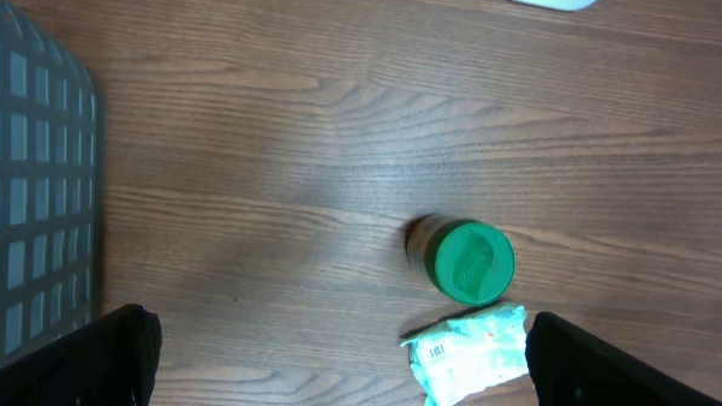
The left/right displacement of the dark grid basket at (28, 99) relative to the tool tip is 183 millimeters left.
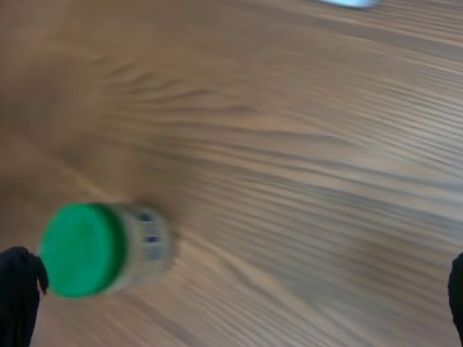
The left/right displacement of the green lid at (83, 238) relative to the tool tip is 120 millimeters left.
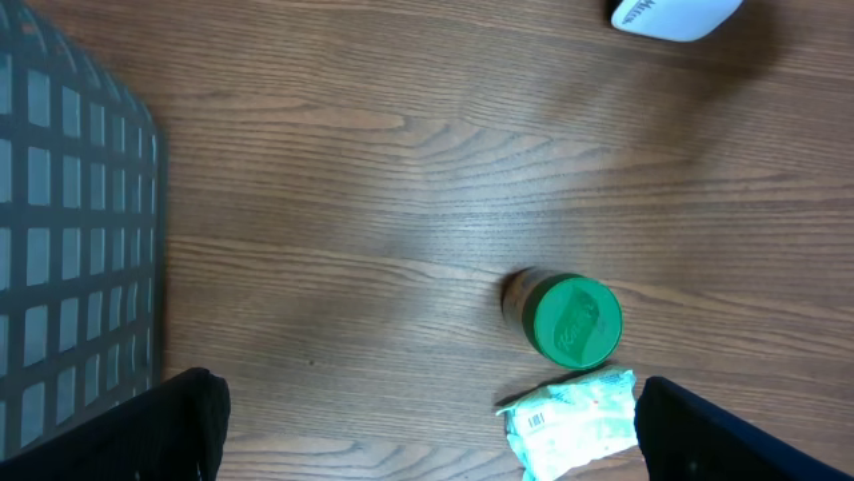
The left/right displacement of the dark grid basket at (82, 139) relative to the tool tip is 183 millimeters left.
